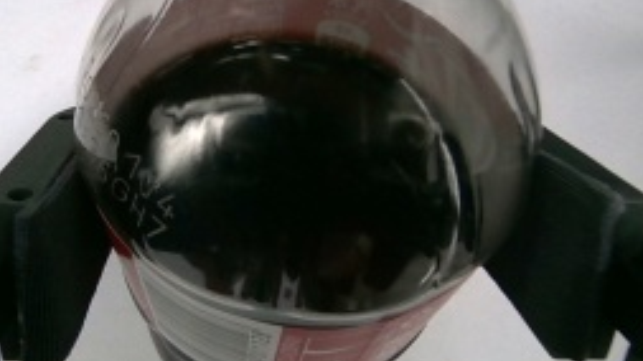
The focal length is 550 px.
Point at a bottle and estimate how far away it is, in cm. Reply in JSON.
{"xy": [308, 128], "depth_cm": 6.8}
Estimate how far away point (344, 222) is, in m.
0.070
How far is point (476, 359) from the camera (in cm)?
19.4
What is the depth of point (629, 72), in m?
0.274
